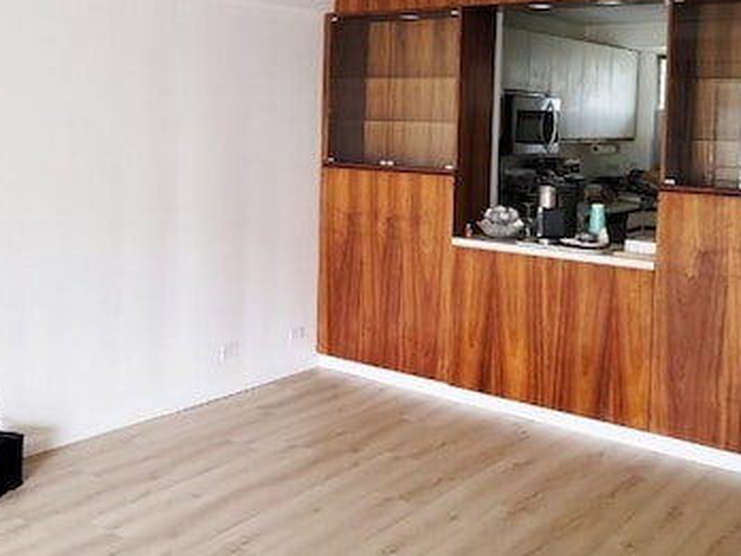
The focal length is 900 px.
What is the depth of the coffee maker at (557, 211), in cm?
500.8
